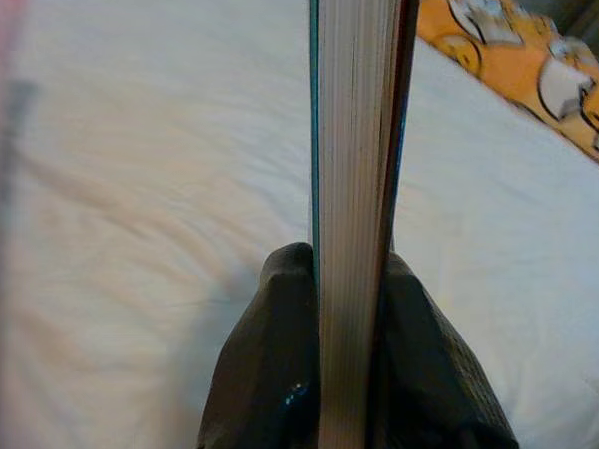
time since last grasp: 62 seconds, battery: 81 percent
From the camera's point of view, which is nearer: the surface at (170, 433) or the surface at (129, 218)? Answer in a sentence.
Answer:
The surface at (170, 433) is in front.
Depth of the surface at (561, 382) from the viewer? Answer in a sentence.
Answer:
It's roughly 13.9 inches from the lens.
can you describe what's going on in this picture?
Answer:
a dark two-fingered gripper is holding what looks like a book, with the edges of its pages facing the camera. below it is a wrinkled pale sheet, and there's some orange patterned fabric in the top right corner.
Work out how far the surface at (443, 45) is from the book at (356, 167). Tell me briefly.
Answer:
Close to 35.4 inches.
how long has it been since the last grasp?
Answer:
it's been 62 seconds since the last grasp.
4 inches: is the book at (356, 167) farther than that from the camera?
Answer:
No.
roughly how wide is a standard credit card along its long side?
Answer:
it's about 8.6 centimeters along the long side.
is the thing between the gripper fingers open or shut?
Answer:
it's shut, with the pages pressed together.
